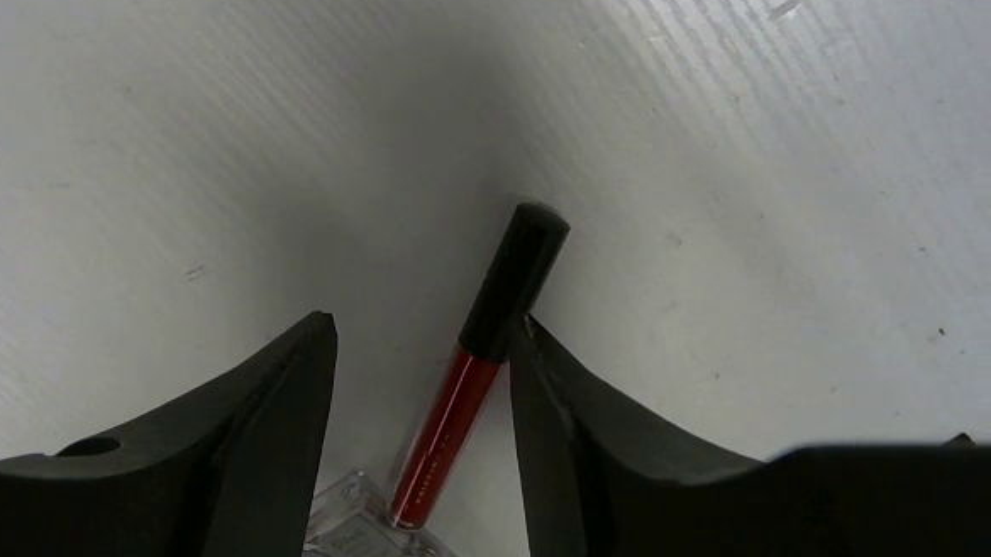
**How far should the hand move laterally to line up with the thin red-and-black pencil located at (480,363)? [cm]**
Right by 1.4 cm.

